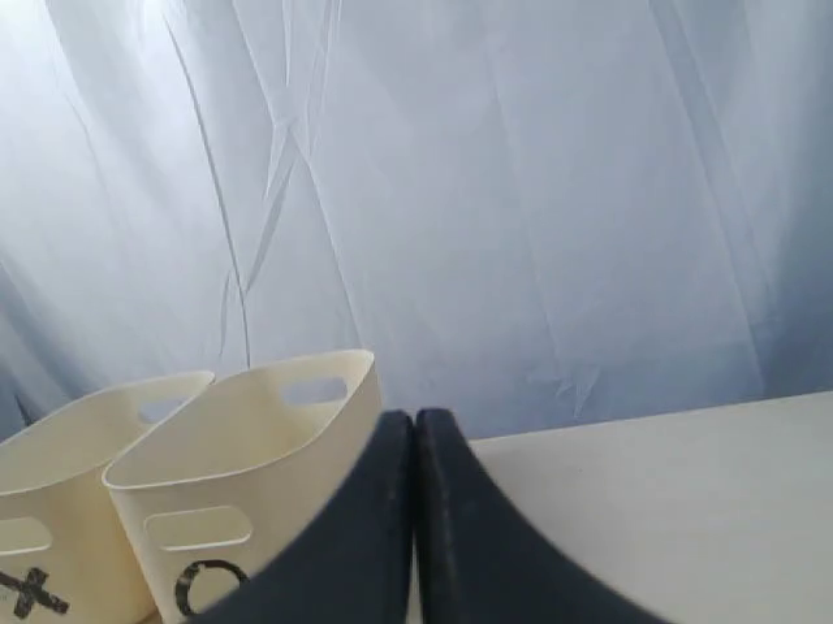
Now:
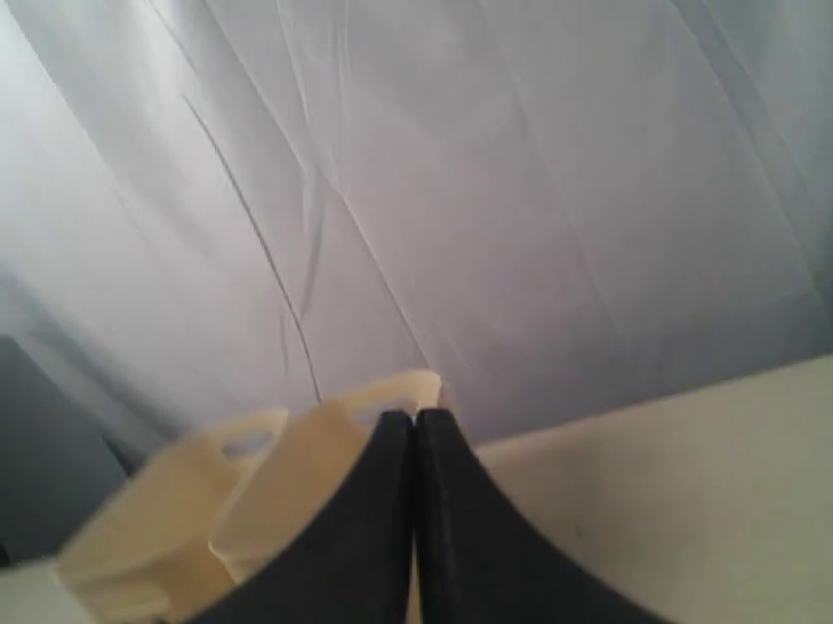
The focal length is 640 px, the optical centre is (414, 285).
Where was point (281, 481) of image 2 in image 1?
[189, 431]
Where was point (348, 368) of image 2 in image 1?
[283, 350]
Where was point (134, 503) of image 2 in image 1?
[28, 435]
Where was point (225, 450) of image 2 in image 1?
[138, 404]
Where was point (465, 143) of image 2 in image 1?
[439, 138]
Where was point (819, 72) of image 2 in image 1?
[780, 126]
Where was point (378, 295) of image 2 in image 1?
[327, 278]
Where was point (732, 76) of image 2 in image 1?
[699, 116]
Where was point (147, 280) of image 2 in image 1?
[94, 225]
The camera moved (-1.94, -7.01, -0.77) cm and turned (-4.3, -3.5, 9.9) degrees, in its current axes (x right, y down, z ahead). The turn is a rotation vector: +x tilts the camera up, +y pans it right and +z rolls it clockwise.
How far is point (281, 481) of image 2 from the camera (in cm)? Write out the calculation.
In image 1: (189, 431)
Lens distortion: small
With the camera's turn undone = (189, 431) rotated by (4.3, 3.5, -9.9) degrees = (258, 411)
Parallax in y = 411 - 481 = -70 px
Pixels from centre = 411 - 285 = 126 px
Depth = (focal length × move down - pixels from centre × move ahead) / parallax = (640 × (-7.01) - 126 × (-0.77)) / (-70) = (-4486.4 - (-97.02)) / (-70) = -4389.38 / (-70) = 62.7 cm
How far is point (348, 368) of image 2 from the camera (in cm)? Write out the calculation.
In image 1: (283, 350)
Lens distortion: small
With the camera's turn undone = (283, 350) rotated by (4.3, 3.5, -9.9) degrees = (333, 319)
Parallax in y = 319 - 368 = -49 px
Pixels from centre = 319 - 285 = 34 px
Depth = (focal length × move down - pixels from centre × move ahead) / parallax = (640 × (-7.01) - 34 × (-0.77)) / (-49) = (-4486.4 - (-26.18)) / (-49) = -4460.22 / (-49) = 91.0 cm
